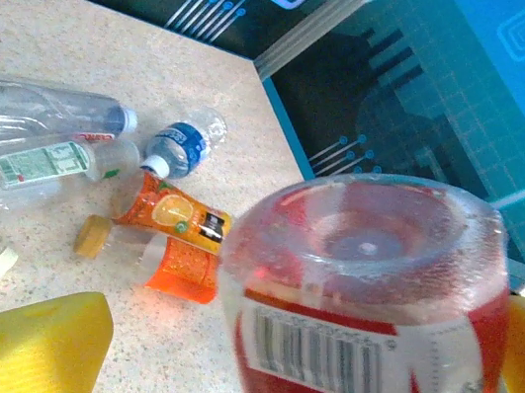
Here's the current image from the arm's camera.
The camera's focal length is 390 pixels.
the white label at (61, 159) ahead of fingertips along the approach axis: 24 centimeters.
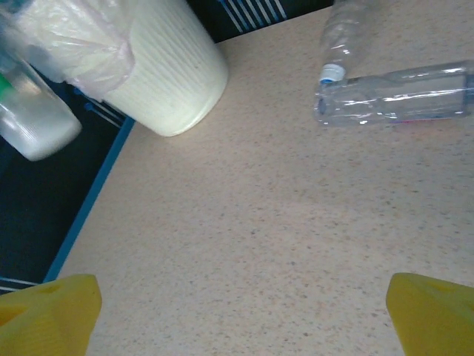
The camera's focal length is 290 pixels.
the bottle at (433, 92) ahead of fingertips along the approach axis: 23 centimeters.
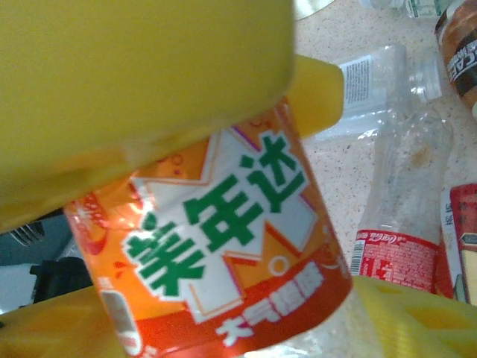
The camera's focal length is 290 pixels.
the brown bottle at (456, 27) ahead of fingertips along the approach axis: 22 centimeters.
